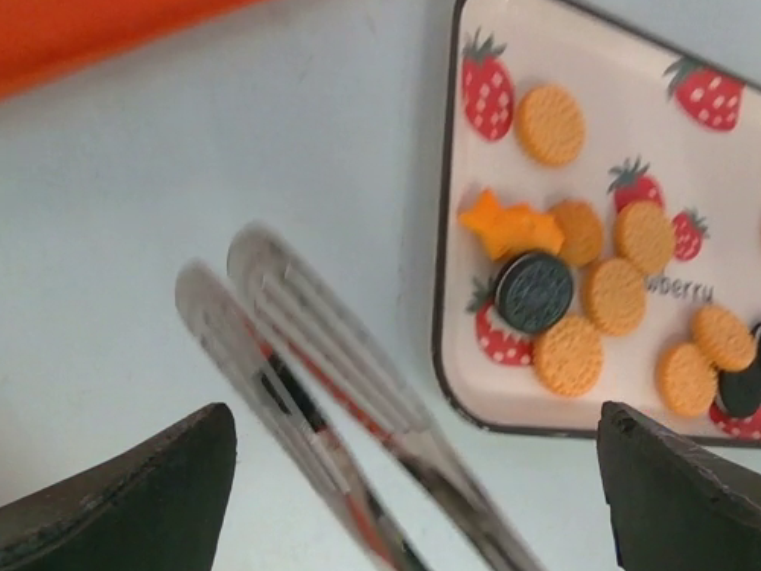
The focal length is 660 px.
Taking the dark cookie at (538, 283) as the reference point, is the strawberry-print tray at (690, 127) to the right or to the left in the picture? Right
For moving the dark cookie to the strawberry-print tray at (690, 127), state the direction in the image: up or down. Up
